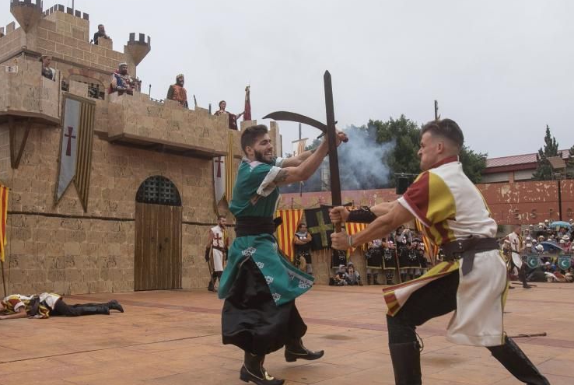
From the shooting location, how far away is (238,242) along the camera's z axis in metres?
3.92

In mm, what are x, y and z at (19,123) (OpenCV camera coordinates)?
(-5593, -1448, 11014)

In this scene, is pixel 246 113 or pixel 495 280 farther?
pixel 246 113

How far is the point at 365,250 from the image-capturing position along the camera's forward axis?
17.1 m

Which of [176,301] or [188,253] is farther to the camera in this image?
[188,253]

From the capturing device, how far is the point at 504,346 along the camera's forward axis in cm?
299

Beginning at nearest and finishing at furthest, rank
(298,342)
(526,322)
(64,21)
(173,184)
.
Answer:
(298,342) → (526,322) → (173,184) → (64,21)

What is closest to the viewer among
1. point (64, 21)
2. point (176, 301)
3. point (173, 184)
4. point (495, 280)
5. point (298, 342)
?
point (495, 280)

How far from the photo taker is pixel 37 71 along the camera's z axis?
10965mm

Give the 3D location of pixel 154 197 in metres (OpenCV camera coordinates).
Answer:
(-3.44, 0.14, 13.74)

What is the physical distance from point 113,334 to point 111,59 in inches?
558

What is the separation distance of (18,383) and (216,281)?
10.5 meters

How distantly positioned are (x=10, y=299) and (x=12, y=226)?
3.78 meters

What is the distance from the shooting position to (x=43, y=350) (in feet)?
15.7

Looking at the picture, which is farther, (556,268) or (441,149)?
(556,268)

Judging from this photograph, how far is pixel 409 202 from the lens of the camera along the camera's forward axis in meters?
2.95

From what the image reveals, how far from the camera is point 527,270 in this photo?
18.6 m

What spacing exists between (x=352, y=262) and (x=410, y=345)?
558 inches

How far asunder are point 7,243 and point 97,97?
4.31 metres

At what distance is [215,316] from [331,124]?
525cm

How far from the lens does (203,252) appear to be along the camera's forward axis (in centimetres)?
1477

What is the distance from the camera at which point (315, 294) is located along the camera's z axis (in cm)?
1258

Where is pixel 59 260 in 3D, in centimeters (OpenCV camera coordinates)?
(-497, 148, 1142)
